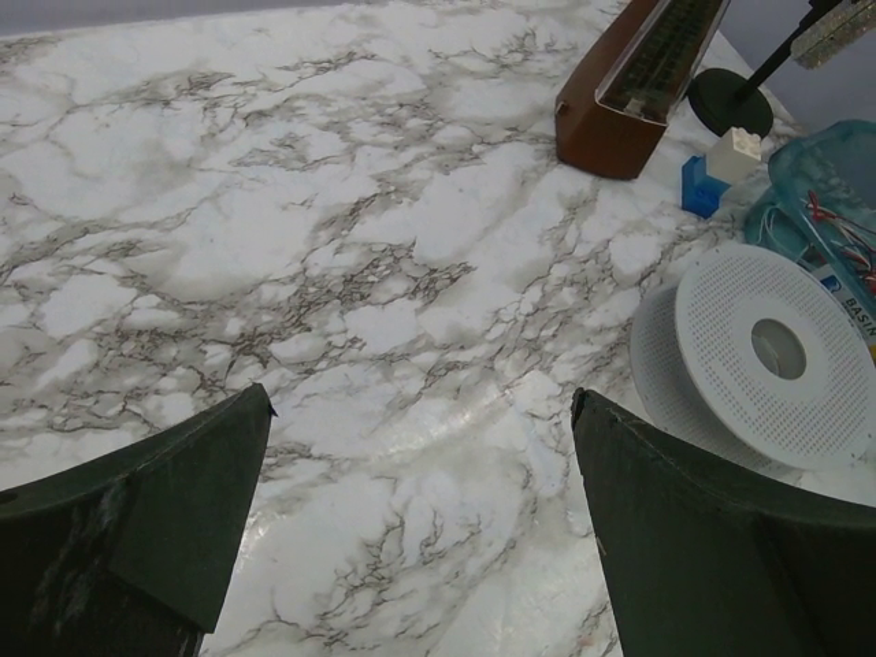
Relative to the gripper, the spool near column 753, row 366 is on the right.
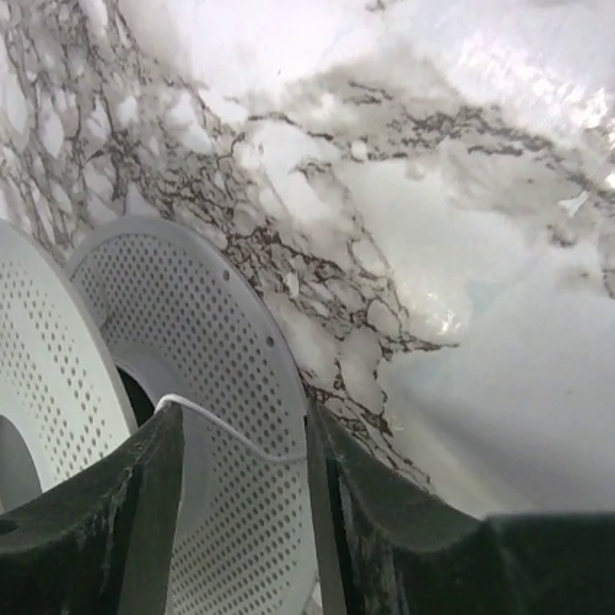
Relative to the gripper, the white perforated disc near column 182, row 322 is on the left.
